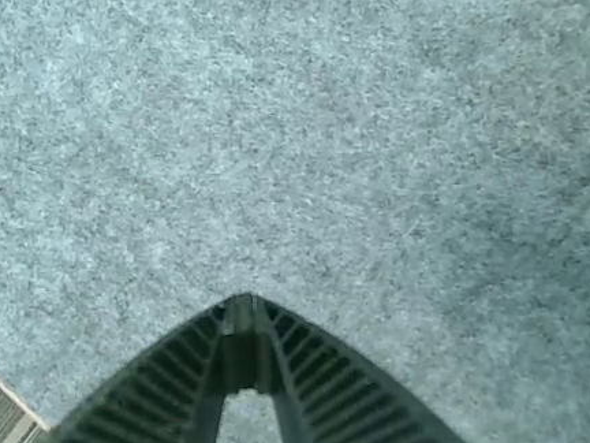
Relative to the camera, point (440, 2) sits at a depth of 21 centimetres.
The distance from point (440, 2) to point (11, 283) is 19 centimetres.
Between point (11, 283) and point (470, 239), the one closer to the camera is point (470, 239).
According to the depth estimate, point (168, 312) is 23 centimetres from the camera.
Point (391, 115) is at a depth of 21 centimetres.
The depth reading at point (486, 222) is 21 centimetres.
